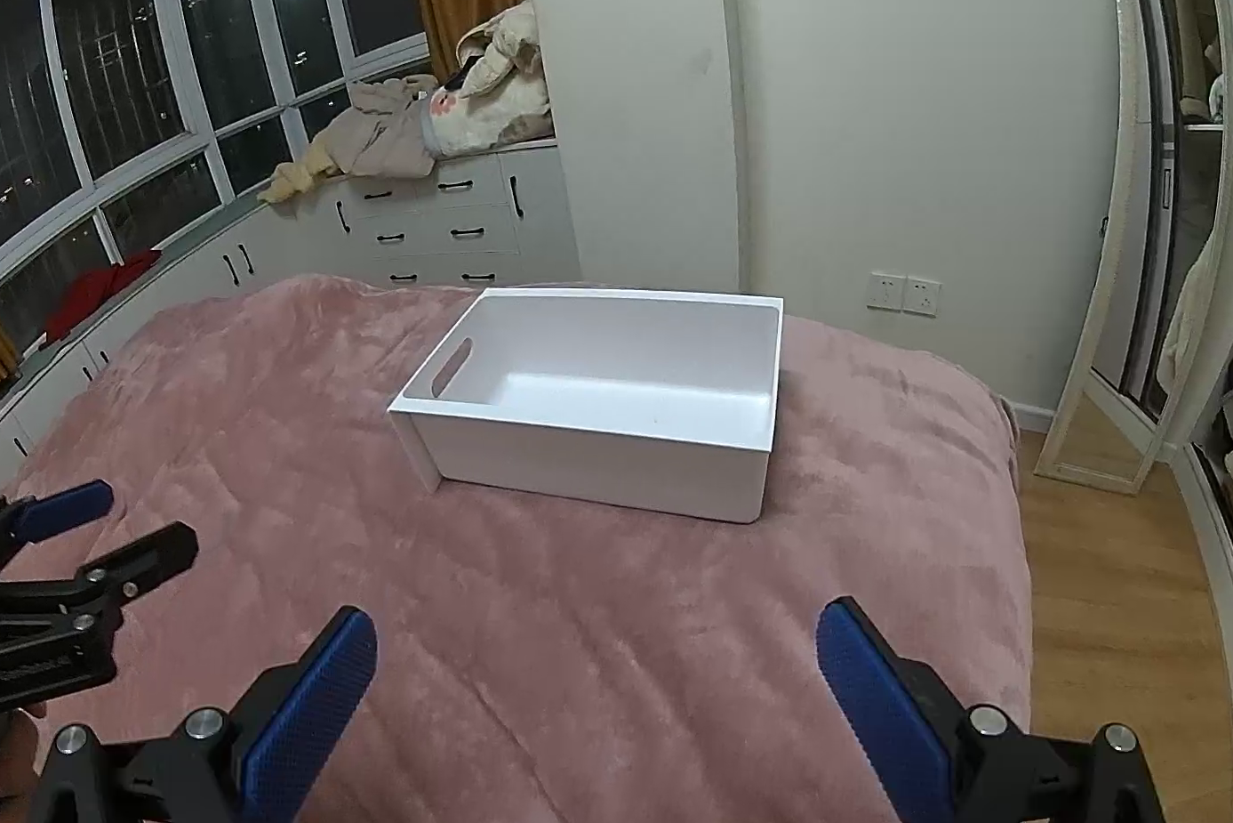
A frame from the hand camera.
**So how far away from us is the white box in this picture?**
I'd estimate 0.530 meters.

**how long is the white box**
I'd guess 0.326 meters.

**Estimate the distance that separates the pink blanket at 600,750 and the white box at 610,397.**
approx 0.332 meters

**What distance separates the pink blanket from the camera?**
Roughly 0.290 meters.

